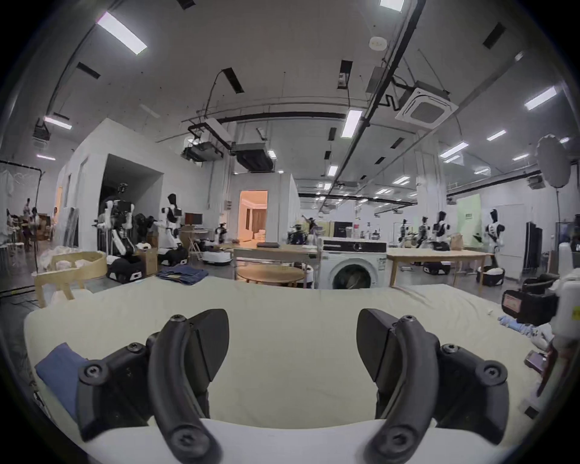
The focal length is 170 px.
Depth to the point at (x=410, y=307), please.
Close to 63.0 cm.

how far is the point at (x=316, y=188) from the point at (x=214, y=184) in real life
About 542.1 cm.

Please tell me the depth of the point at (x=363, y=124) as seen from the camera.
Its depth is about 352.4 cm.

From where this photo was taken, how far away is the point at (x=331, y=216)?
836.1 cm, roughly.

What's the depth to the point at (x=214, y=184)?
Depth: 587.2 cm.

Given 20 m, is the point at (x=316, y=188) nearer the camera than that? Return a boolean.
True

